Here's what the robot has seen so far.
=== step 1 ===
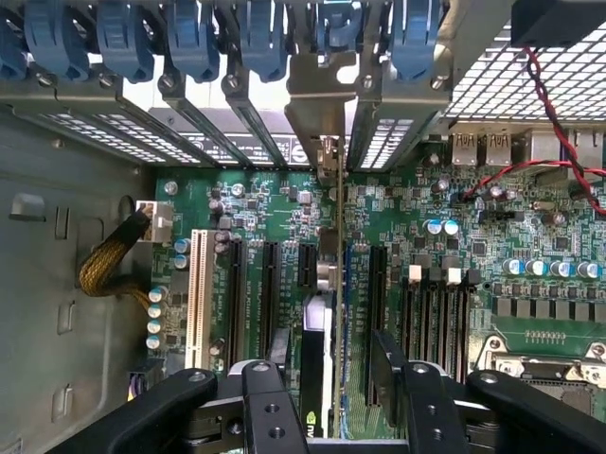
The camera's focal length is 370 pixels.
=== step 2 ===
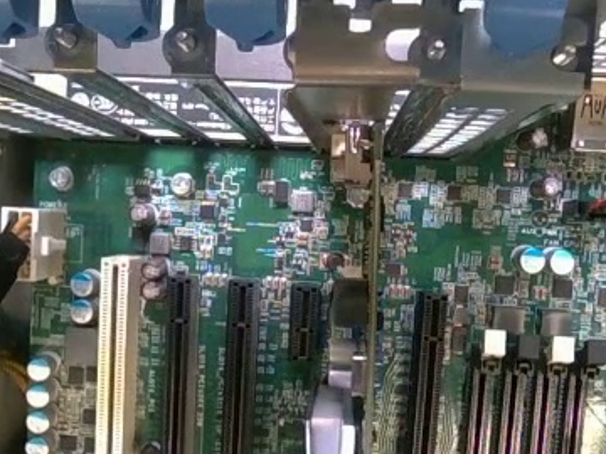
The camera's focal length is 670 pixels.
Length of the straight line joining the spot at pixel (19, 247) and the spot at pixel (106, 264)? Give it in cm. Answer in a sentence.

The distance from the spot at pixel (19, 247) to the spot at pixel (106, 264) is 3.5 cm.

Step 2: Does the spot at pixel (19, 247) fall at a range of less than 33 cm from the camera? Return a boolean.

true

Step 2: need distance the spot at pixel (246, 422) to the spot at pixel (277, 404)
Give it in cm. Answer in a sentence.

The spot at pixel (246, 422) and the spot at pixel (277, 404) are 1.2 cm apart.

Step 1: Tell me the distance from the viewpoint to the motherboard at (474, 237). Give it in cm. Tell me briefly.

The motherboard at (474, 237) is at a depth of 21.2 cm.

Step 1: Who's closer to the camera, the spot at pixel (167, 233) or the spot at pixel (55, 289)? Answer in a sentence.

Between the spot at pixel (55, 289) and the spot at pixel (167, 233), the nearer to the camera turns out to be the spot at pixel (55, 289).

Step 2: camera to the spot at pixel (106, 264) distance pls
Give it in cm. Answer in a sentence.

The scene depth at the spot at pixel (106, 264) is 21.0 cm.

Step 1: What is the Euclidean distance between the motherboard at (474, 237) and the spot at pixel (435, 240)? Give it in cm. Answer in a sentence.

The direct distance between the motherboard at (474, 237) and the spot at pixel (435, 240) works out to 2.2 cm.

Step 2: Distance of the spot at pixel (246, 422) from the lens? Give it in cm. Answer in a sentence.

The range from the camera to the spot at pixel (246, 422) is 21.7 cm.

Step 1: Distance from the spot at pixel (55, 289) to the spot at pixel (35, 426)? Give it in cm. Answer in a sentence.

The distance separating the spot at pixel (35, 426) and the spot at pixel (55, 289) is roughly 5.6 cm.

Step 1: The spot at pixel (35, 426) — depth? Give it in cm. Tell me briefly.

The spot at pixel (35, 426) sits 15.2 cm from the camera.

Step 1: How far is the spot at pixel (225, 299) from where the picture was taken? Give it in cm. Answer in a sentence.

Along the camera's viewing axis, the spot at pixel (225, 299) is 22.2 cm out.

